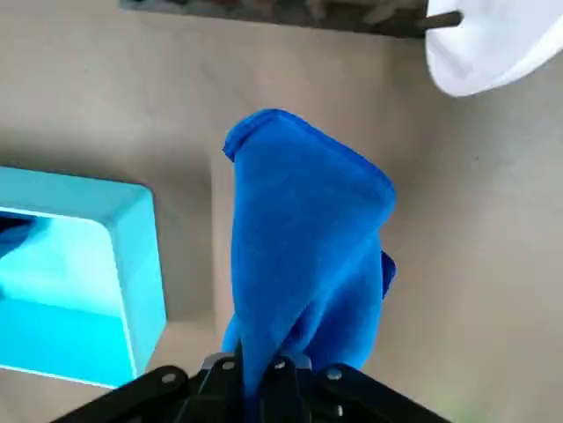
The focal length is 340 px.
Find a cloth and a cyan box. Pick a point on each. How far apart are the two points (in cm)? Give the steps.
Cloth: at (311, 273), depth ≈ 12.6 cm
Cyan box: at (83, 315), depth ≈ 49.7 cm
Gap across the image ≈ 33.0 cm
Depth gap = 49.7 − 12.6 = 37.1 cm
Total distance = √(gap across the image² + depth gap²) = √(33.0² + 37.1²) = 49.7 cm
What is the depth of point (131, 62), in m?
0.330
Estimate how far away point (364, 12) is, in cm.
27.8
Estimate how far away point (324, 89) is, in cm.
31.7
